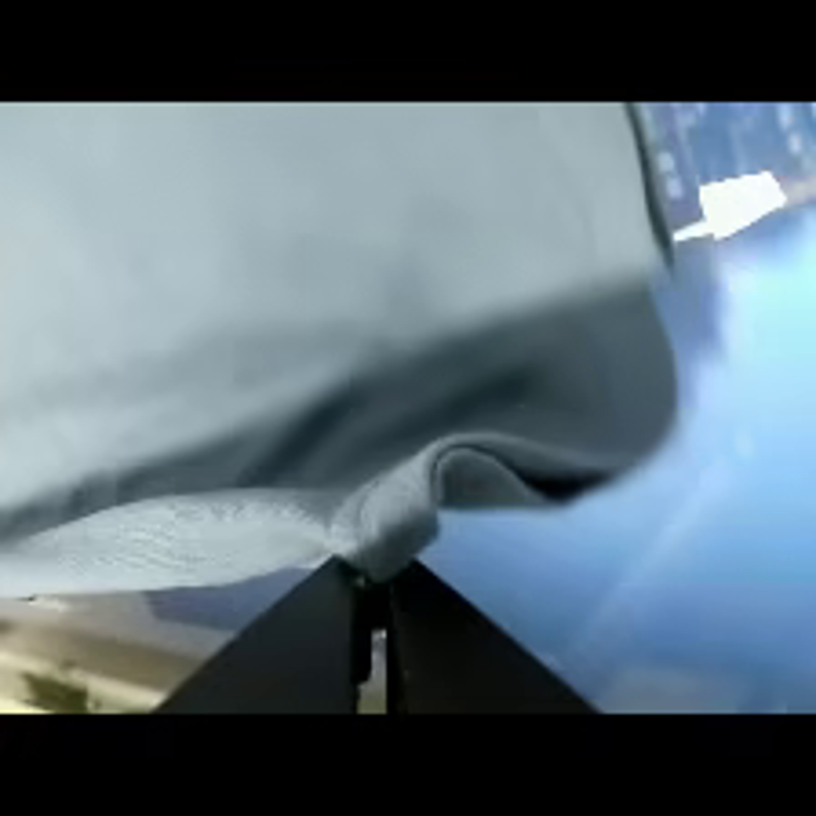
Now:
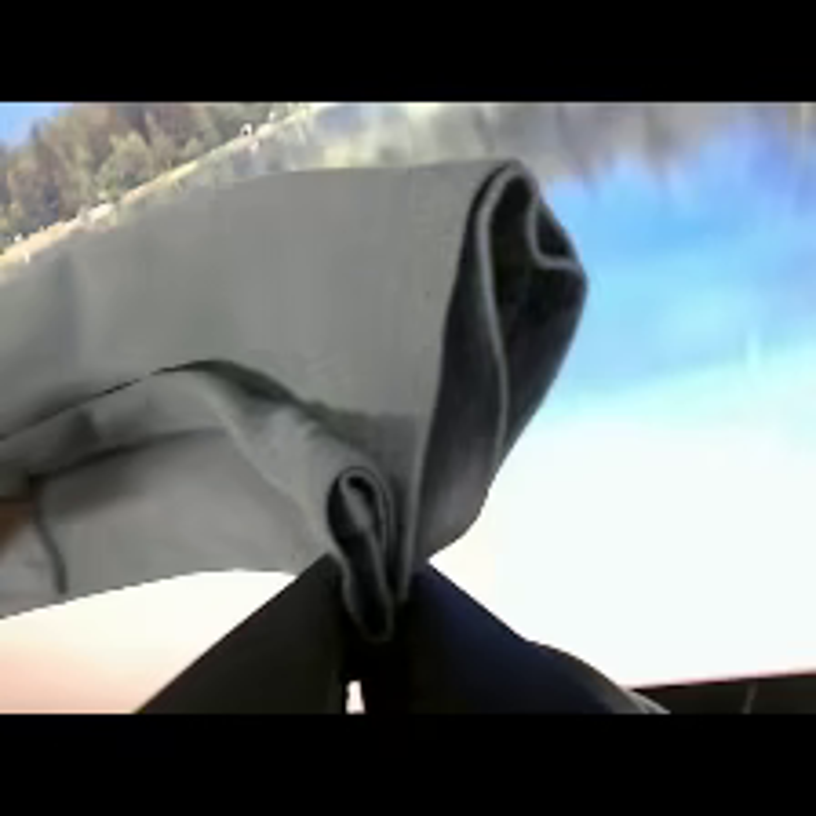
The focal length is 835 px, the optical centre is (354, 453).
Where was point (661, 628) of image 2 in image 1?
out of view
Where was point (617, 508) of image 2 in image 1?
[744, 512]
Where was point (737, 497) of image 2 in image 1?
out of view
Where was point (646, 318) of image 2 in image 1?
out of view
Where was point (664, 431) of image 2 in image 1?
out of view
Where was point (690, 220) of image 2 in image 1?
out of view
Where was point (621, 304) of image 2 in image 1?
out of view
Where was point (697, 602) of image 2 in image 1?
out of view
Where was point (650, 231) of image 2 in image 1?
out of view
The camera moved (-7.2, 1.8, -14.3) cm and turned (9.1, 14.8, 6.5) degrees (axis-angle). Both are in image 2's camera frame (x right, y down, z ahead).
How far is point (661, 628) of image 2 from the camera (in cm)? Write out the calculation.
Match in image 1: out of view, so can't triangulate
Estimated depth ≈ 38.4 cm
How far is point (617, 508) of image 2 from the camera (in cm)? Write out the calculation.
Match in image 1: (744, 512)
Lens distortion: small
Without the rotation = (744, 512) rotated by (-9.1, -14.8, -6.5) degrees = (521, 607)
Parallax in y = 607 - 508 = 99 px
Pixels from centre = 607 - 453 = 154 px
Depth = (focal length · move down - pixels from centre · move ahead) / parallax = (835 · 1.8 - 154 · (-14.3)) / 99 = (1503 - (-2202.2)) / 99 = 3705.2 / 99 = 37.4 cm
